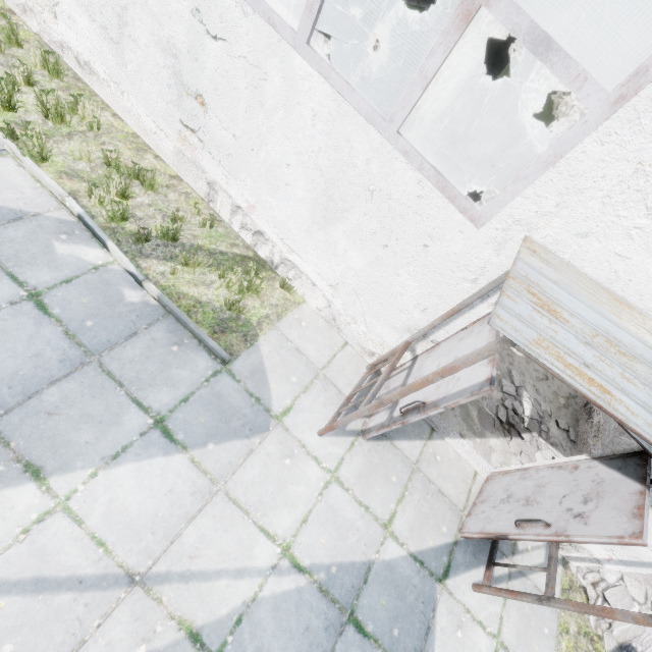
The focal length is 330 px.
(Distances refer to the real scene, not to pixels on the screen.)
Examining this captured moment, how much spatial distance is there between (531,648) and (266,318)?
5.77 m

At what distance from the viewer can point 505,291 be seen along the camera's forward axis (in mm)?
2369

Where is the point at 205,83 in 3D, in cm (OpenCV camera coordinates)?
(-155, -313, 420)

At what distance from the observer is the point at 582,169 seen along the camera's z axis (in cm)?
266

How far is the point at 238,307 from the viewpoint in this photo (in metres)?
4.55

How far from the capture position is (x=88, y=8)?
4.60 metres

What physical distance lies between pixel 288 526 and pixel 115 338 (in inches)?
117

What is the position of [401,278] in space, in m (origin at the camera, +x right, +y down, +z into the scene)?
(0.97, -0.61, 4.16)

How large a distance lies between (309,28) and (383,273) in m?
2.66

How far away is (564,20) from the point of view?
14.1 metres

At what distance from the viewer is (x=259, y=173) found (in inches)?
178

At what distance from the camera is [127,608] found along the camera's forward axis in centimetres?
286

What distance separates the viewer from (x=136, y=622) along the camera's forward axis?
9.33 ft

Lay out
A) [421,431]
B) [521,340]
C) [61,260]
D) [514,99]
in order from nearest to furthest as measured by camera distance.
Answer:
1. [521,340]
2. [61,260]
3. [421,431]
4. [514,99]

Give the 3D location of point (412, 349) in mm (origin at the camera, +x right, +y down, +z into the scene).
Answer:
(1247, 347, 4723)

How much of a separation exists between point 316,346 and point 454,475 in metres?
2.98

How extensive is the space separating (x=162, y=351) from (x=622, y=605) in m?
7.75

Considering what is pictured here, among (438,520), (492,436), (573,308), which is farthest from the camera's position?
(492,436)

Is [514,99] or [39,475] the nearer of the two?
[39,475]

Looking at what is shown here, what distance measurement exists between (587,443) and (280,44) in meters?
8.53

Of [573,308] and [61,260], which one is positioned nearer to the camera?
[573,308]

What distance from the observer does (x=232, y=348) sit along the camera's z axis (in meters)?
4.44

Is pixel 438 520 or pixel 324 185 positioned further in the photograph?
pixel 438 520
